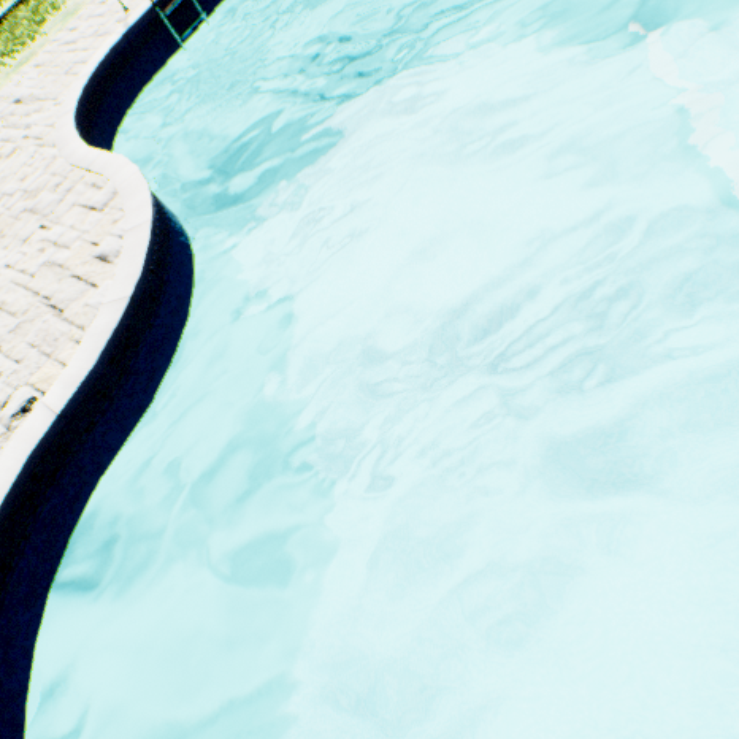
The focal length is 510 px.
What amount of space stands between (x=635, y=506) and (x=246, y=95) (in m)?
9.99

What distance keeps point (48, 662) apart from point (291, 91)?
415 inches

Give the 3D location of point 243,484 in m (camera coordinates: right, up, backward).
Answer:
(-1.47, -1.38, -6.05)

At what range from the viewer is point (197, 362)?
5.32 metres

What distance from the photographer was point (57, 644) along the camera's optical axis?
13.6ft

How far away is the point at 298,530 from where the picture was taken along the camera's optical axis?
5.66m

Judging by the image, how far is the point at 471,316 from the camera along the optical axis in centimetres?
617

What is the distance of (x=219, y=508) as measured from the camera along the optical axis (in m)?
5.83

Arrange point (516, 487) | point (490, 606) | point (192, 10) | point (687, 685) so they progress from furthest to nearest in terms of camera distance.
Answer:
point (192, 10), point (516, 487), point (490, 606), point (687, 685)

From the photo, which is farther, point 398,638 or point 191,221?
point 191,221

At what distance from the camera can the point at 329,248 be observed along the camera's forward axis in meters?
7.87

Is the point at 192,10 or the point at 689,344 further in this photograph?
the point at 192,10

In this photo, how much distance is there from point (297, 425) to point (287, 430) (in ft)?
0.45

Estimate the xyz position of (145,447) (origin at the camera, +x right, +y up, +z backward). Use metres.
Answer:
(-2.10, -0.75, -4.89)

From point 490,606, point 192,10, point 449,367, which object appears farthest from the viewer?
point 192,10

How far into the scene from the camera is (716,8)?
678 cm

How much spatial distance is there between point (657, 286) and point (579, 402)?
5.24ft

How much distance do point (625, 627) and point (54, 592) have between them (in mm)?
4684

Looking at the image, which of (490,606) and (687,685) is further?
(490,606)

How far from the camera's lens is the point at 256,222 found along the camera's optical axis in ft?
29.4

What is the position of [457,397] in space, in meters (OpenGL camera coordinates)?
(1.01, -0.33, -5.69)

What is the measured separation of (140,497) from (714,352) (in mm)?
5745

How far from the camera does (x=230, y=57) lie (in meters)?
9.52
